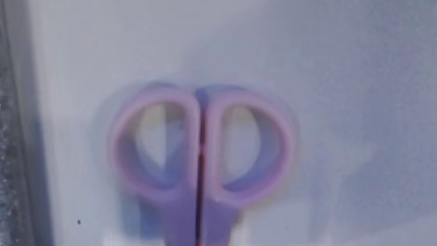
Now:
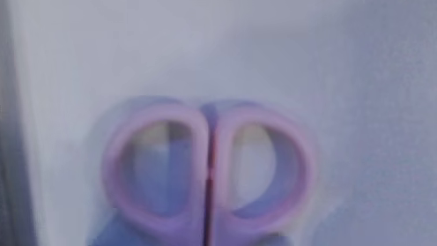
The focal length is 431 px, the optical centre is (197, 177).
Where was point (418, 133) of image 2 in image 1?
[385, 115]
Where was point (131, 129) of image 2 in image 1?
[133, 110]
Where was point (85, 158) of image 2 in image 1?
[93, 136]
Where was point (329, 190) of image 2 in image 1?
[308, 166]
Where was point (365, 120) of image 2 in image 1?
[338, 103]
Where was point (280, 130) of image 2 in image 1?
[263, 111]
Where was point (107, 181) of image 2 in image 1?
[112, 156]
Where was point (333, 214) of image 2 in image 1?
[312, 188]
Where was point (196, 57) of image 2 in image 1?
[189, 47]
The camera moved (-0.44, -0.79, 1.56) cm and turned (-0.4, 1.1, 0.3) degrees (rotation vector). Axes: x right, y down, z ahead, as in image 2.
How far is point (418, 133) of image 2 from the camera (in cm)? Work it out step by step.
Match in image 1: (385, 115)
Lens distortion: small
Corrected for the turn = (385, 115) rotated by (0.4, -1.1, -0.3) degrees = (375, 111)
Disparity in x = 375 - 418 = -43 px
Pixels from centre = 375 - 197 = 178 px
Depth = (focal length · move right - pixels from centre · move ahead) / disparity = (431 · (-0.44) - 178 · 1.56) / (-43) = (-189.64 - 277.68) / (-43) = -467.32 / (-43) = 10.9 cm
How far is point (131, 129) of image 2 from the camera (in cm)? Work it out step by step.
Match in image 1: (133, 110)
Lens distortion: small
Corrected for the turn = (133, 110) rotated by (0.4, -1.1, -0.3) degrees = (124, 107)
Disparity in y = 107 - 129 = -22 px
Pixels from centre = 107 - 177 = -70 px
Depth = (focal length · move down - pixels from centre · move ahead) / disparity = (431 · (-0.79) - (-70) · 1.56) / (-22) = (-340.49 - (-109.2)) / (-22) = -231.29 / (-22) = 10.5 cm
